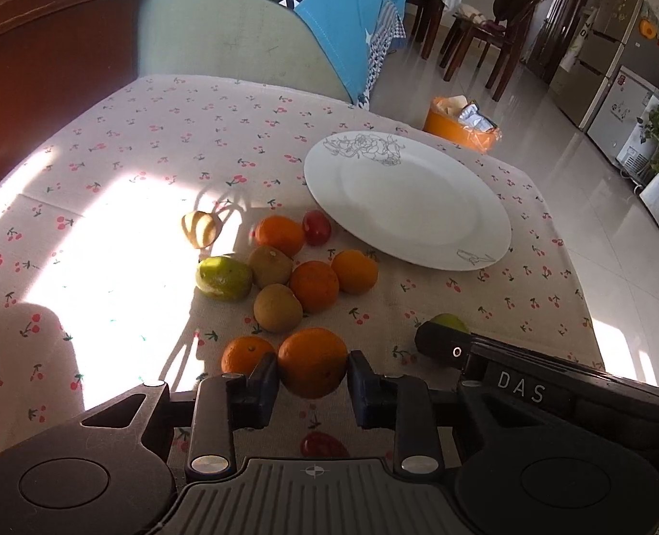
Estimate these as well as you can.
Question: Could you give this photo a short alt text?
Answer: A black gripper reaches toward an orange fruit among other small fruits beside a white plate on a sunlit table.

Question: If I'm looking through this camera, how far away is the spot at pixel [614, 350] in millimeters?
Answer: Around 743 millimeters.

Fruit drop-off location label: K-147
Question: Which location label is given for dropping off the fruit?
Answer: K-147

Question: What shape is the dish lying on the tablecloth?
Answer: Oval

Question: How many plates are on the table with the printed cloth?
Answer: One

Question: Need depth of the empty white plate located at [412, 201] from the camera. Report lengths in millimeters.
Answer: Around 322 millimeters.

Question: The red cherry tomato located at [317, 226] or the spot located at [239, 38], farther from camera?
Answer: The spot located at [239, 38].

